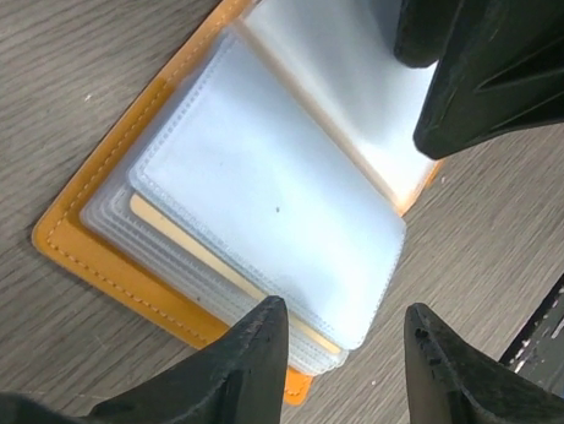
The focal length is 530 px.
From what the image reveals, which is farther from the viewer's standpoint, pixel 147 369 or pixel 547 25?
pixel 147 369

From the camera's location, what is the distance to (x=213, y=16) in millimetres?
166

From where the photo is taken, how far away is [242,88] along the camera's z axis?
0.506 feet

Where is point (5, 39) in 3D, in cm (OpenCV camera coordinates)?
(-6.6, -4.1, 14.0)

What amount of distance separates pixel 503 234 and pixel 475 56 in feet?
0.503

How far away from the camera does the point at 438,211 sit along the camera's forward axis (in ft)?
0.754

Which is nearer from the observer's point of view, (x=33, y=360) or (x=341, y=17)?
(x=33, y=360)

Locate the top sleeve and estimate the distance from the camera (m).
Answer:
(262, 193), 0.157 m

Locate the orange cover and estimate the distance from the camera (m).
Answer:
(98, 260), 0.149 m

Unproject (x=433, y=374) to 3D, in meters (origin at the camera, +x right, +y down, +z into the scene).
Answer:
(0.026, 0.028, 0.086)

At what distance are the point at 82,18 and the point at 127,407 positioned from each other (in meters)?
0.112

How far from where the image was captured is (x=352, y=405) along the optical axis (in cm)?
20.9

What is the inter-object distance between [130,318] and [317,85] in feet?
0.302

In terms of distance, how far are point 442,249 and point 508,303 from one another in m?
0.064

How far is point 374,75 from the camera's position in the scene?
0.614 ft

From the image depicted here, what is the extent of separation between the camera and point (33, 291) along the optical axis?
146 millimetres

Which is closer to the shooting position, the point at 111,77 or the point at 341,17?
the point at 111,77

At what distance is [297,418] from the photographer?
195 millimetres

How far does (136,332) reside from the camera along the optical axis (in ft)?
0.528
